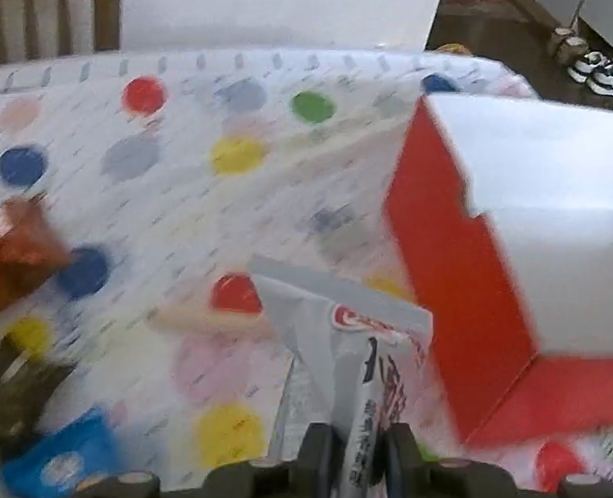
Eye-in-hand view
Input: Checking: how far is pixel column 504, row 202 from my camera right now? Use meters. Round it. Return JSON.
Output: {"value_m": 0.47}
Input: What depth would a depth sensor at the camera report for pixel column 35, row 10? Use meters. Round it. Return JSON.
Output: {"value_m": 0.76}
Input: Which one is more in the foreground, pixel column 194, row 403 or pixel column 252, row 13? Return JSON.
Output: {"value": "pixel column 194, row 403"}
Input: How much larger is the depth of pixel column 62, row 394 than that of pixel column 331, row 406? Use meters. Round it. Return JSON.
Output: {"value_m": 0.17}
Input: What is the depth value of pixel column 211, row 90? Use meters. Round it. Return JSON.
Output: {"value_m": 0.53}
Input: How distant is pixel column 331, row 406 from pixel column 35, row 10? Use meters. Round it. Return JSON.
Output: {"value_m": 0.83}
